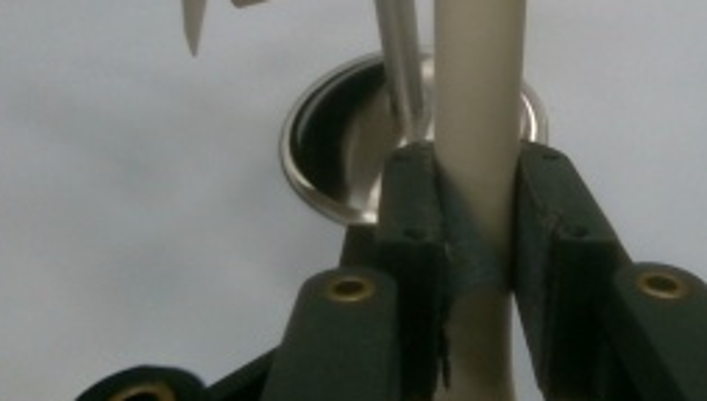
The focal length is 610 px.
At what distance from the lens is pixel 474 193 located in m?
0.094

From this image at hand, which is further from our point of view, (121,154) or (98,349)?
(121,154)

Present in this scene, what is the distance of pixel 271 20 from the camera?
1.375ft

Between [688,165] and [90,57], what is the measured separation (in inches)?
14.91

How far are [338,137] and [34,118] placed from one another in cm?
19.7

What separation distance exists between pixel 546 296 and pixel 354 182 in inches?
9.09

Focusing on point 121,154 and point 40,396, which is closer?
point 40,396

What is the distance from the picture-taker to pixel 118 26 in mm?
442

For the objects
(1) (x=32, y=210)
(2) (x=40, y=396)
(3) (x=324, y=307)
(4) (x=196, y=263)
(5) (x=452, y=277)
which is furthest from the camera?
(1) (x=32, y=210)

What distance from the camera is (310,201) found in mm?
308

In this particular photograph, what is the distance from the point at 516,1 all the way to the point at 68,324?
26.7 centimetres

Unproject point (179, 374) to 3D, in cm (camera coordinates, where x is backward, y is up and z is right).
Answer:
(-6.5, -1.8, -1.7)

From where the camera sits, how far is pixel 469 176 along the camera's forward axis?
0.093 m

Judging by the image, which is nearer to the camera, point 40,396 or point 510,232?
point 510,232

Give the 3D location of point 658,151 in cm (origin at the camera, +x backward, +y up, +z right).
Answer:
(-29.5, 2.5, 15.7)

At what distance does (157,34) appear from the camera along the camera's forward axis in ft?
1.405

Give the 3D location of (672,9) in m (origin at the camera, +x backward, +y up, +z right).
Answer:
(-0.366, 0.124, 0.208)

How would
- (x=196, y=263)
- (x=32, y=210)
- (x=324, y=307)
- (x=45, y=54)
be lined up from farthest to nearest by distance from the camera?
(x=45, y=54) → (x=32, y=210) → (x=196, y=263) → (x=324, y=307)

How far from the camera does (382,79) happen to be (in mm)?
346

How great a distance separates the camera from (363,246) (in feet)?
0.295

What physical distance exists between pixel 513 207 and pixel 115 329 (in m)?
0.232

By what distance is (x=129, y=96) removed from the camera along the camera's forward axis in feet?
1.273
